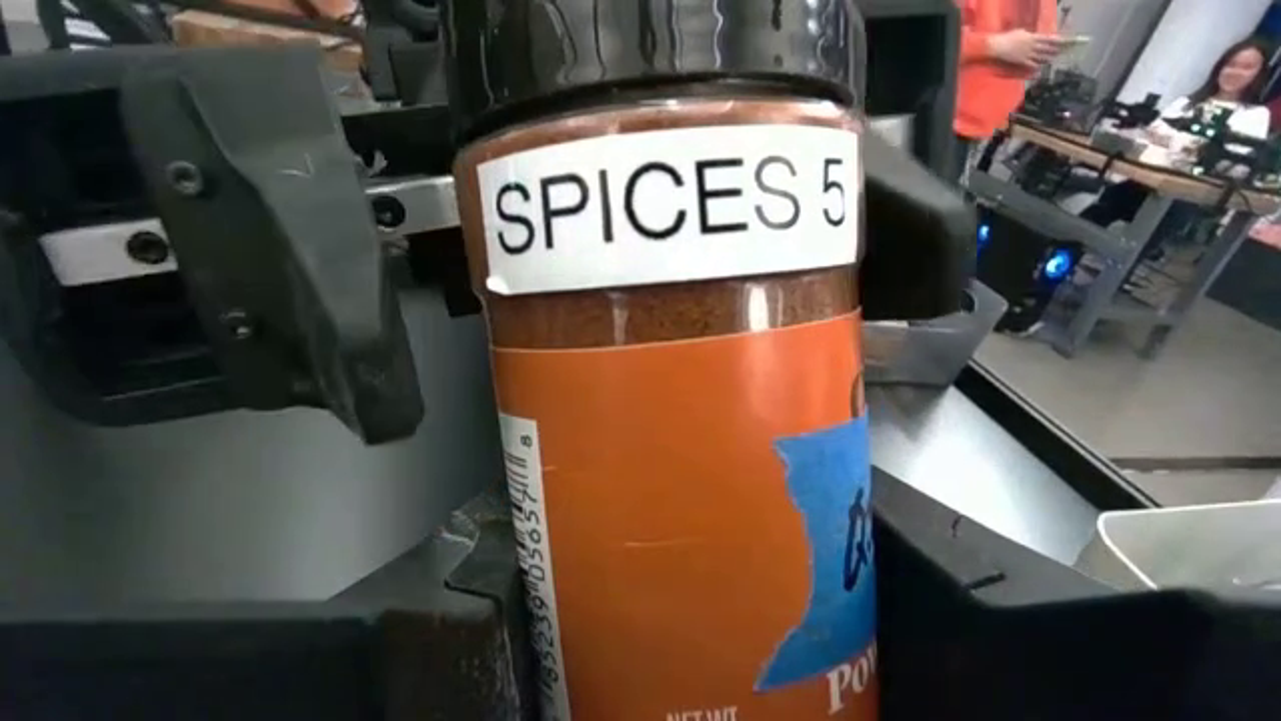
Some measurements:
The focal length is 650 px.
[request] If someone viewed this photo upside down, would the black lid at (535, 49) look higher than the white tag at (683, 203) to them?
[reply] no
[request] Using screen coordinates where y increases downward, is the dy needed to move a cursor from the white tag at (683, 203) to the black lid at (535, 49) negative or positive?
[reply] negative
